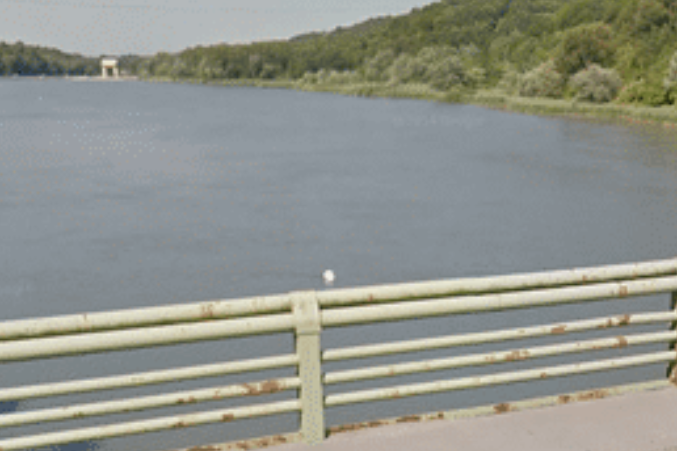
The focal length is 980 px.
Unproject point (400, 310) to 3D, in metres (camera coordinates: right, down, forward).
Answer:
(0.39, 0.53, 6.08)

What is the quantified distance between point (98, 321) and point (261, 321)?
0.92 m

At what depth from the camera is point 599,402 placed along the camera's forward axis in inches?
259

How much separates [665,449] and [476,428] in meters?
1.20

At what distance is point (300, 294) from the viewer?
597 centimetres

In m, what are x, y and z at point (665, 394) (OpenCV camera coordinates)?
(2.31, 1.19, 6.64)

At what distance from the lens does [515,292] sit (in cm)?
663

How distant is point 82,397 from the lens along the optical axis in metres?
19.0

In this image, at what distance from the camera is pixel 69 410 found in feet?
18.0

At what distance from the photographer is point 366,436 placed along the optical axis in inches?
240

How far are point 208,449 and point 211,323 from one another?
0.78 meters

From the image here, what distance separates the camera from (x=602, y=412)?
637 cm

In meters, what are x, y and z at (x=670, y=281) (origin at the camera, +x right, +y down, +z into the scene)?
(2.34, 0.39, 6.71)

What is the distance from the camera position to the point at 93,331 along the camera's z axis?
6.05 meters

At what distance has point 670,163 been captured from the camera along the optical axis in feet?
180

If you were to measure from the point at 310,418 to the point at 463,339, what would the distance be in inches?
43.6
